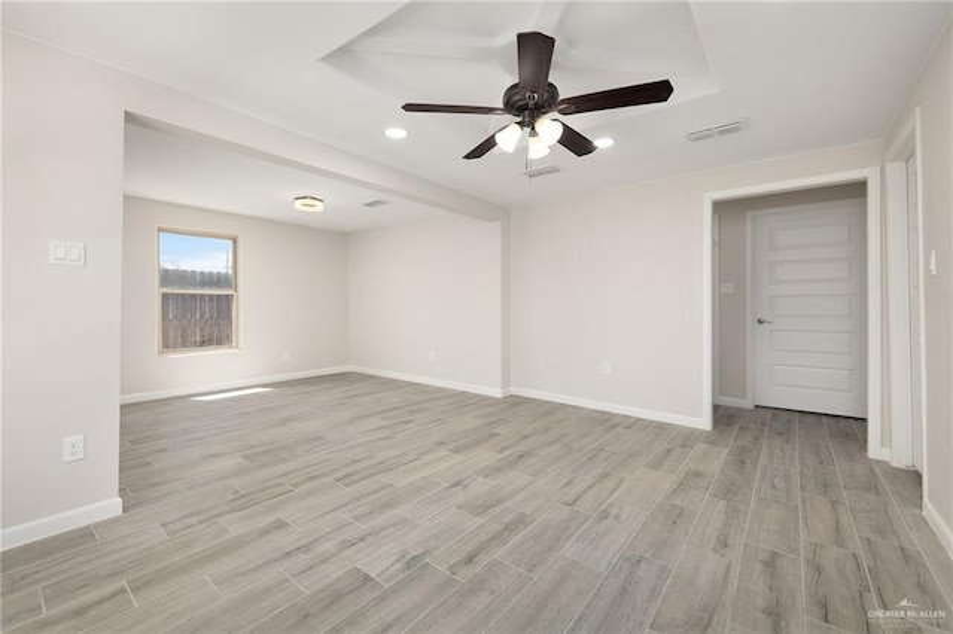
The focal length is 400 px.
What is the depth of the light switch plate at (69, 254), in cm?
203.3
